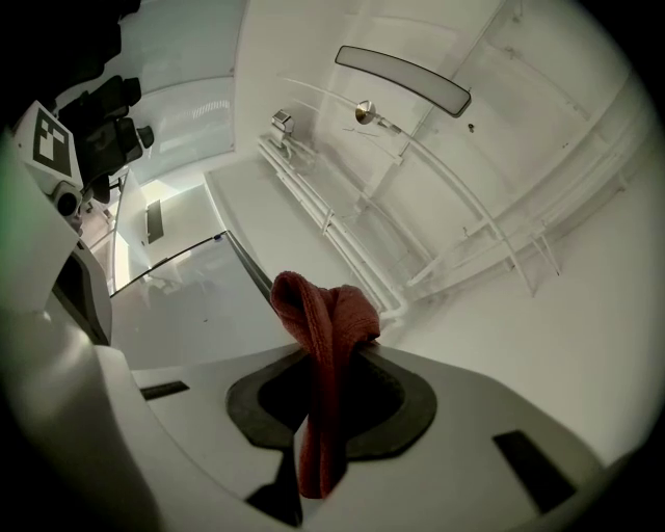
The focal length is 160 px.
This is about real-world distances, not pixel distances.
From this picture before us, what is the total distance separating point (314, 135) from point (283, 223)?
5.950 ft

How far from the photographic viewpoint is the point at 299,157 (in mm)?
2049

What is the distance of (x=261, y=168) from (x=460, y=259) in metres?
3.263

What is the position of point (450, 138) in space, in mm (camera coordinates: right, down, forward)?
(1162, -1242, 1078)

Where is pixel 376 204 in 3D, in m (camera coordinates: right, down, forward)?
(0.622, -0.854, 2.109)

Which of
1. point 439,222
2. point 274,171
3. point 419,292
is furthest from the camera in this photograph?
point 274,171

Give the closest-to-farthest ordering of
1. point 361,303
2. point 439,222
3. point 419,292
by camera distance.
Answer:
point 361,303 < point 439,222 < point 419,292

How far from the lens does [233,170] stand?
2159mm

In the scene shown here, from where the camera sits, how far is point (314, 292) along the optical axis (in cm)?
9.7

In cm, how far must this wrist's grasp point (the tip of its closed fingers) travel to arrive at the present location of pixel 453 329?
159.9

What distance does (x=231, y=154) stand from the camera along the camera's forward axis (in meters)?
2.032

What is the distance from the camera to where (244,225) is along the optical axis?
1877 mm

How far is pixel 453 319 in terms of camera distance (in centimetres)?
126.7

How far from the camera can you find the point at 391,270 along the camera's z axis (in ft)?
6.640

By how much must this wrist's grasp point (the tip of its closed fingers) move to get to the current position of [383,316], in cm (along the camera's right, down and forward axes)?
(58.3, 54.4, 156.9)

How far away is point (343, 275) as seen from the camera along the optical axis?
78.80 inches

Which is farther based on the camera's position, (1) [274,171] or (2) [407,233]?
(1) [274,171]

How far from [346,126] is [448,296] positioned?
108.74 inches

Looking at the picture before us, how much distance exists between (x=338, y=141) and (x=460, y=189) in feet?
6.232

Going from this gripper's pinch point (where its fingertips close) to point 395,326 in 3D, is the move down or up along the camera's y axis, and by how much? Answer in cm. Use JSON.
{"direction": "down", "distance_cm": 67.6}

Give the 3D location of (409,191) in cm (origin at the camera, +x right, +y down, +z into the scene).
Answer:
(94.0, -88.6, 170.4)

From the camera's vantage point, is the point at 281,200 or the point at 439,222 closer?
the point at 439,222

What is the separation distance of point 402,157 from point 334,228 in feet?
3.515

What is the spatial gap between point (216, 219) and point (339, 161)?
6.856ft

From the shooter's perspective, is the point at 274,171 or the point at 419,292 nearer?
the point at 419,292

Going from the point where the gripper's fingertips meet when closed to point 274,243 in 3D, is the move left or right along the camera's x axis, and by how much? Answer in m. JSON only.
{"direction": "left", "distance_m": 0.736}

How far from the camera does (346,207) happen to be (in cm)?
236.5
